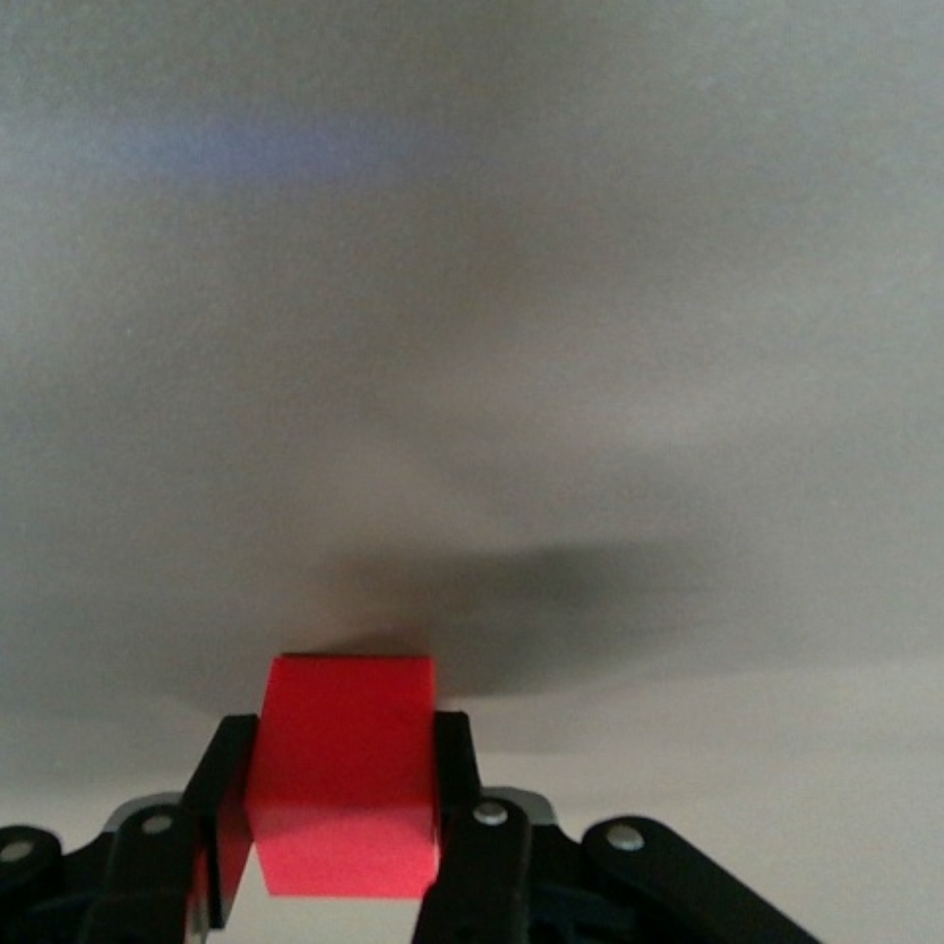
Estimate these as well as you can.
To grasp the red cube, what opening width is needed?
About 3.4 cm.
